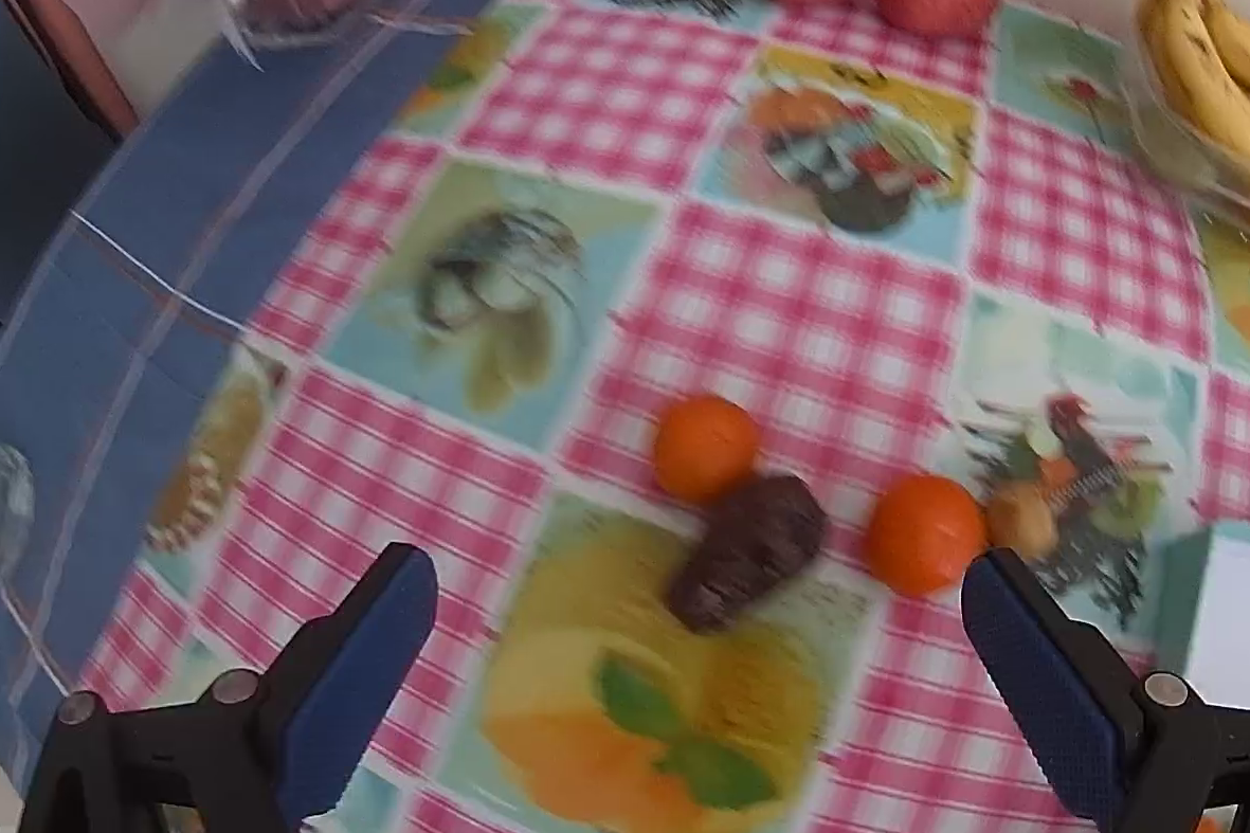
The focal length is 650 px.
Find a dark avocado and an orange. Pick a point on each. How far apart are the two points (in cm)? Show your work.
Dark avocado: pixel (749, 547), depth ≈ 17.7 cm
Orange: pixel (707, 447), depth ≈ 19.5 cm
Gap across the image ≈ 2.9 cm
Depth gap = 19.5 − 17.7 = 1.8 cm
Distance = √(gap across the image² + depth gap²) = √(2.9² + 1.8²) = 3.4 cm
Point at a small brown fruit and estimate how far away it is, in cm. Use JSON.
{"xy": [1019, 515], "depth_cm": 18.7}
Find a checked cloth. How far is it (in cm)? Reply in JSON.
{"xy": [790, 291], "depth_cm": 24.8}
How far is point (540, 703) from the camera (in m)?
0.19
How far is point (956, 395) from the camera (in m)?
0.23
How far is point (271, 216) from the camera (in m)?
0.28
